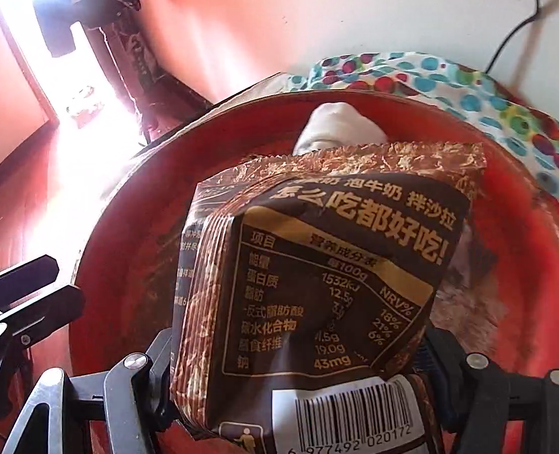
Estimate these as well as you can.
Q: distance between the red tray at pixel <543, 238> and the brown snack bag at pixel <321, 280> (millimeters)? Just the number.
168
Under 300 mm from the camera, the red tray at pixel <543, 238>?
Yes.
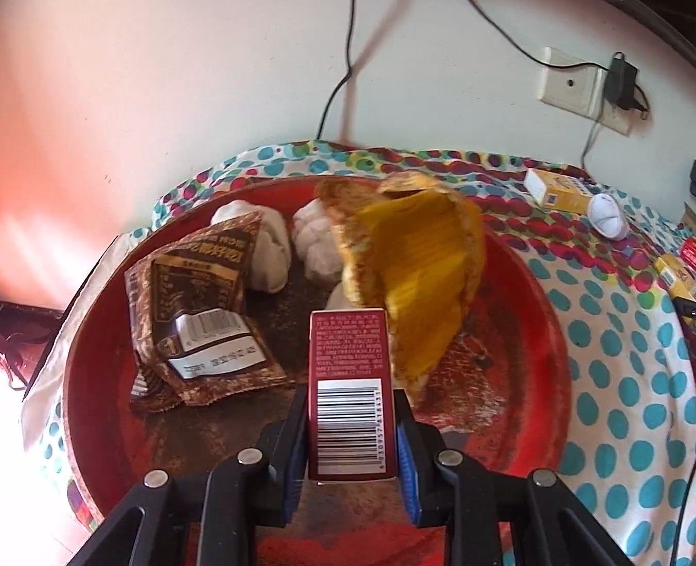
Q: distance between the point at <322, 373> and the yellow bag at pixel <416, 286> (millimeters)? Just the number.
66
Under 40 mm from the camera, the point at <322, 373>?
No.
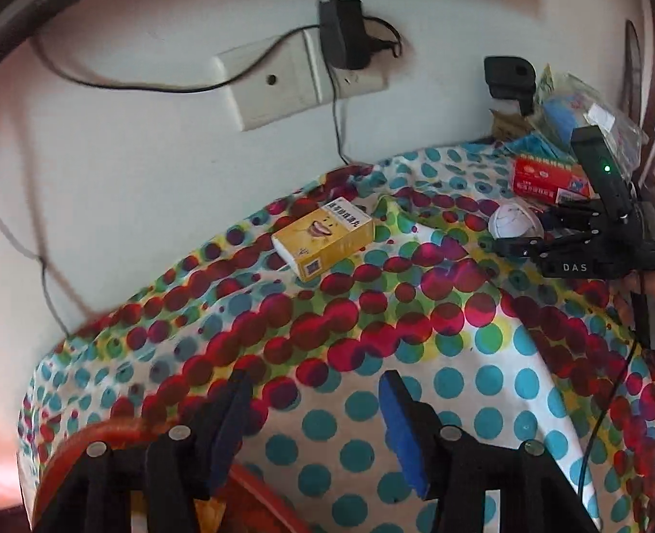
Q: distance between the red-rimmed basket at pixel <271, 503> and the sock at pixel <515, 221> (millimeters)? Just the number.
300
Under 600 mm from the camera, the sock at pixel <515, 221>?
Yes.
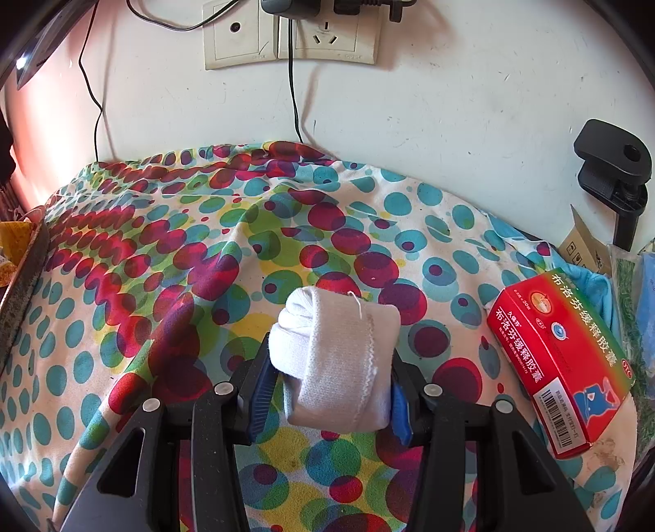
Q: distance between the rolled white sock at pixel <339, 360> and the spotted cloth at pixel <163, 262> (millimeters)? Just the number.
156
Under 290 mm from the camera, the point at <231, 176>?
Yes.
